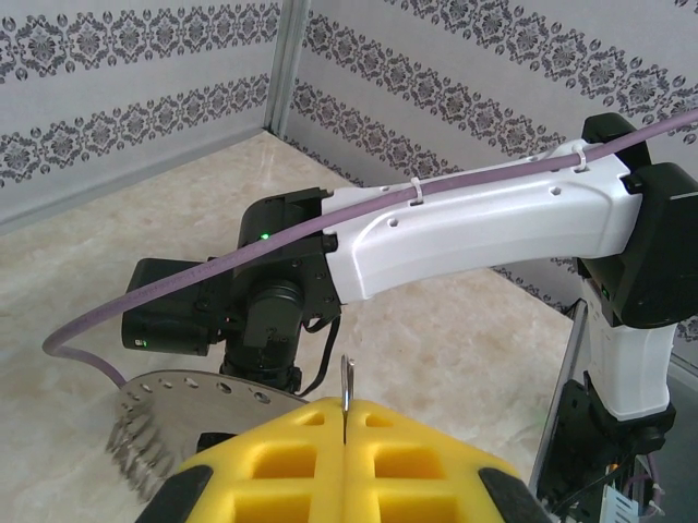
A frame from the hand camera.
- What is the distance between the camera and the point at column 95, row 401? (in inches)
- Around 17.2 in.
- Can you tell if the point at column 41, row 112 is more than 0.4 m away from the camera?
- Yes.
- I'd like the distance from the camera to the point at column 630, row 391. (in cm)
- Around 40.3 cm.
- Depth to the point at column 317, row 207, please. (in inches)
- Around 11.4 in.
